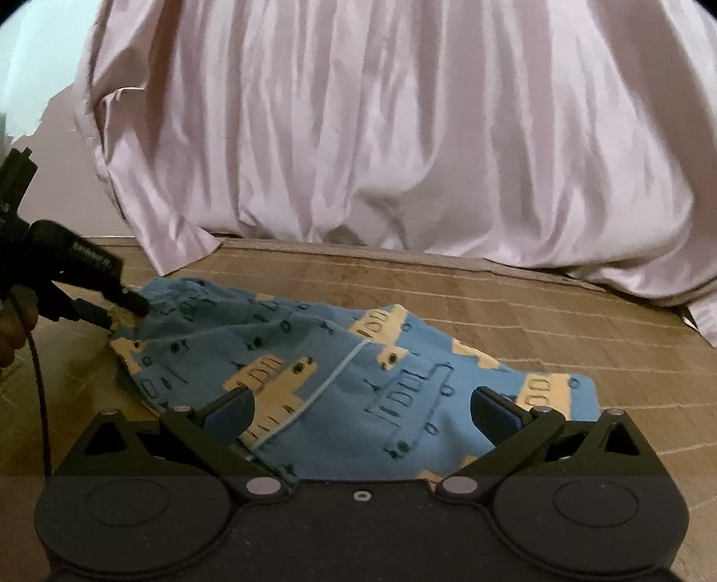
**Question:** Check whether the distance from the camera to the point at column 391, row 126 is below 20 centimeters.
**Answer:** no

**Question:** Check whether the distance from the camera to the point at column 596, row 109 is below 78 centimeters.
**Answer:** yes

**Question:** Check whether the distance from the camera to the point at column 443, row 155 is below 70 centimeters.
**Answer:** yes

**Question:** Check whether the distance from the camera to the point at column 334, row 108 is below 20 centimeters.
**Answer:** no

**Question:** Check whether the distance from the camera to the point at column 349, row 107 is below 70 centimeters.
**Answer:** yes

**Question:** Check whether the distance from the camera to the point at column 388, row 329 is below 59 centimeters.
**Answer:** yes

